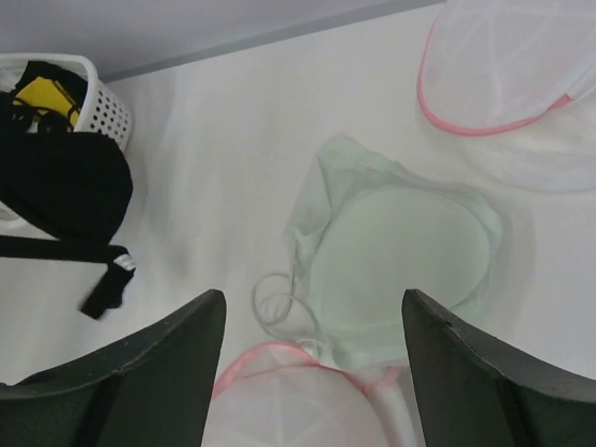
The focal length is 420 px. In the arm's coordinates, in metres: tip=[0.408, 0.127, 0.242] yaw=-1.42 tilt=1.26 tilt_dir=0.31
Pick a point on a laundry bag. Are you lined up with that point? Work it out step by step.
Laundry bag: pixel (543, 71)
Spot straight below the gripper: (434, 351)
Offset right in the picture ≈ 0.101 m
Offset up in the picture ≈ 0.155 m
Picture right, in the arm's axes = (cos(yaw), sin(yaw)) = (cos(-1.42), sin(-1.42)) = (0.150, -0.989)
Picture up, in the arm's axes = (-sin(yaw), cos(yaw)) = (0.989, 0.150)
Move = offset right × picture right + offset up × picture up = 0.101 × (0.150, -0.989) + 0.155 × (0.989, 0.150) = (0.168, -0.077) m
Target = tip + move = (0.408, 0.127) + (0.168, -0.077) = (0.576, 0.050) m
Length of the move = √(0.168² + (-0.077)²) = 0.185 m
Lined up (within 0.02 m)? 0.185 ≥ 0.02, so no
